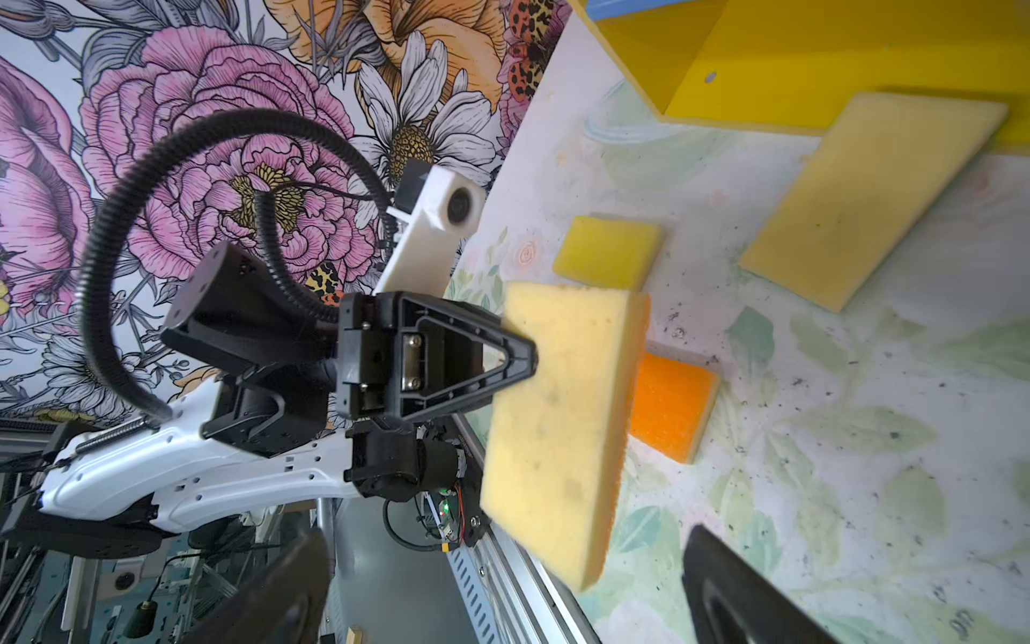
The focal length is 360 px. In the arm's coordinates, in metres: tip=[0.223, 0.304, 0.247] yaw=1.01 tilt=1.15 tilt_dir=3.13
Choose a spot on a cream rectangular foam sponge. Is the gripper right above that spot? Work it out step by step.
Cream rectangular foam sponge: pixel (556, 450)
Spot straight below the gripper: (774, 526)
Error right in the picture ≈ -0.025 m
Error up in the picture ≈ 0.032 m
Picture right, in the arm's axes = (cos(yaw), sin(yaw)) = (cos(1.01), sin(1.01)) = (0.532, 0.847)
Picture up, in the arm's axes = (-sin(yaw), cos(yaw)) = (-0.847, 0.532)
Move = error right · picture right + error up · picture up = -0.025 · (0.532, 0.847) + 0.032 · (-0.847, 0.532) = (-0.040, -0.004) m
Goal = tip + move = (0.223, 0.304) + (-0.040, -0.004) = (0.183, 0.300) m
Length of the move = √((-0.040)² + (-0.004)²) = 0.040 m
Lined up (within 0.02 m)? 0.040 ≥ 0.02, so no
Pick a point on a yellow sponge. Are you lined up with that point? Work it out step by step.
Yellow sponge: pixel (606, 256)
Spot straight below the gripper: (774, 526)
Error right in the picture ≈ -0.079 m
Error up in the picture ≈ 0.236 m
Picture right, in the arm's axes = (cos(yaw), sin(yaw)) = (cos(1.01), sin(1.01)) = (0.532, 0.847)
Picture up, in the arm's axes = (-sin(yaw), cos(yaw)) = (-0.847, 0.532)
Move = error right · picture right + error up · picture up = -0.079 · (0.532, 0.847) + 0.236 · (-0.847, 0.532) = (-0.242, 0.059) m
Goal = tip + move = (0.223, 0.304) + (-0.242, 0.059) = (-0.019, 0.363) m
Length of the move = √((-0.242)² + 0.059²) = 0.249 m
Lined up (within 0.02 m)? 0.249 ≥ 0.02, so no
